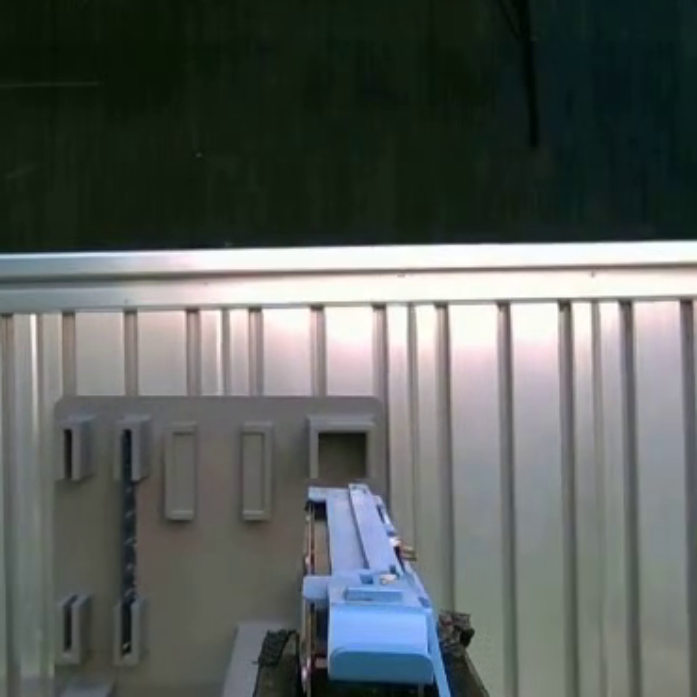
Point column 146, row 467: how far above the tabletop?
Approx. 0.018 m
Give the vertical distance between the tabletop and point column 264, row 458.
Approx. 0.017 m
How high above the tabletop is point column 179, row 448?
Approx. 0.016 m
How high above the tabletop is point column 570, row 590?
Approx. 0.000 m
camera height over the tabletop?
Approx. 0.475 m
